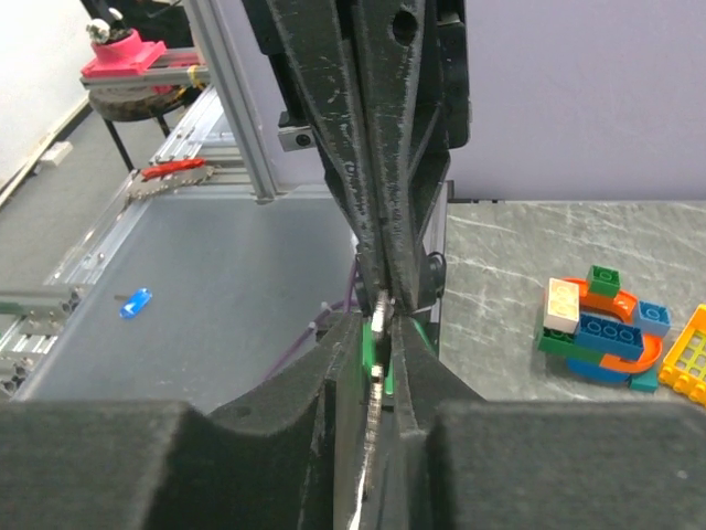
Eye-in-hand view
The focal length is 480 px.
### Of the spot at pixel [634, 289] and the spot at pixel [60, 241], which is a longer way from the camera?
The spot at pixel [60, 241].

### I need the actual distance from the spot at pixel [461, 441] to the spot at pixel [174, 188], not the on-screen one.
90.5 cm.

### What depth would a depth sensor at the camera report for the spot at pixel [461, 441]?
3.2 cm.

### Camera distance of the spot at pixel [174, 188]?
86.6 cm.

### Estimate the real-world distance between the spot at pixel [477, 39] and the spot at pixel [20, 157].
272.2 cm.

